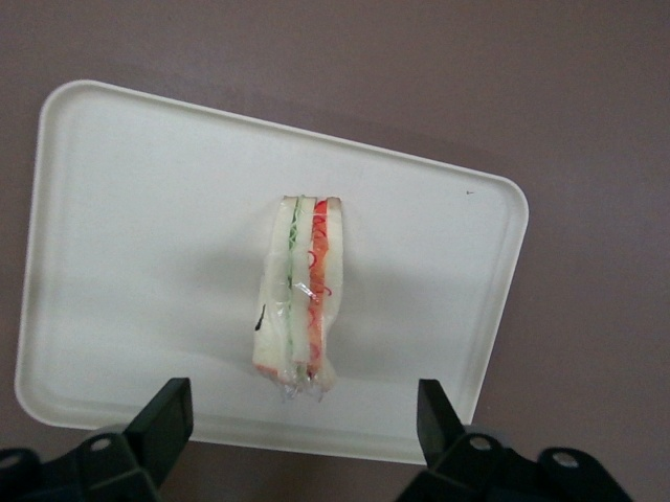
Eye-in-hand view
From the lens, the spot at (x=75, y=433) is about 33.3 centimeters away.
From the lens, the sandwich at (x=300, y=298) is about 27.6 centimeters away.
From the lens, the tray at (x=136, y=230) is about 31.0 centimeters away.
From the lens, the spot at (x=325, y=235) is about 28.9 centimeters away.
